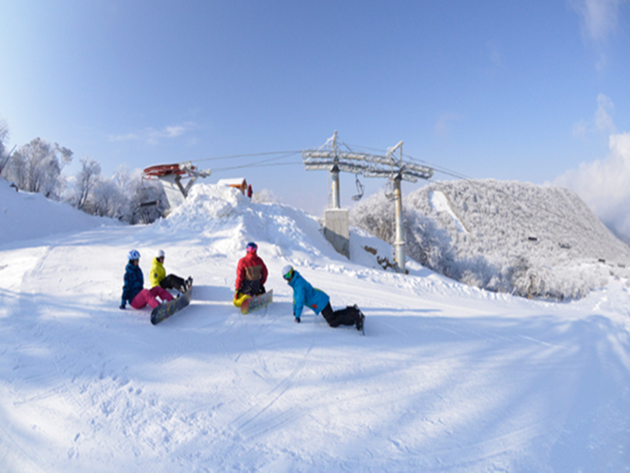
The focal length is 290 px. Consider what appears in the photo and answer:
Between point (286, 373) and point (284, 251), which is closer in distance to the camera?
point (286, 373)

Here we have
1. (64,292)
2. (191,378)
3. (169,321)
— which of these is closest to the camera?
(191,378)

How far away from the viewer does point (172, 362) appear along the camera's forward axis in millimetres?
4301

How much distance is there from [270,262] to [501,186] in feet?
199

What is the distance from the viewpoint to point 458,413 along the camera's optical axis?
3572 mm

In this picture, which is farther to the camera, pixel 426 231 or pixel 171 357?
pixel 426 231

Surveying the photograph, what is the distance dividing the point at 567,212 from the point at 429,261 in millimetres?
48795

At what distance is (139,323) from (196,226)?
9054mm

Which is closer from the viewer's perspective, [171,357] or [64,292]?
[171,357]

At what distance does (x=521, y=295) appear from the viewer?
26.2 m

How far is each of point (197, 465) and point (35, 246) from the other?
13.5m

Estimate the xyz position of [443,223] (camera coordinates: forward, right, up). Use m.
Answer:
(42.06, 18.36, 1.85)

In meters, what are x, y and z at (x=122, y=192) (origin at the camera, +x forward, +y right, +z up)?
(36.97, -24.23, 5.59)

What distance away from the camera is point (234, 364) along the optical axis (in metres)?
4.37

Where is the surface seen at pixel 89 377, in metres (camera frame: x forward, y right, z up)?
(3.86, -2.96, -1.85)

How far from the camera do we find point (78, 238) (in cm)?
1352

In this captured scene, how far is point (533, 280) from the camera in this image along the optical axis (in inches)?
1036

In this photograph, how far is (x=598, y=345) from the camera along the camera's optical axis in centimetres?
684

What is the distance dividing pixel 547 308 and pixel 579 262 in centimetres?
3653

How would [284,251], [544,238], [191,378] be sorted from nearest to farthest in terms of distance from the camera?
1. [191,378]
2. [284,251]
3. [544,238]

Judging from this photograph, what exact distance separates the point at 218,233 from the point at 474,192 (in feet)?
167

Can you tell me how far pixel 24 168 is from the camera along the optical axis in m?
28.6

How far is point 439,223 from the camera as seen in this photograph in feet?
109
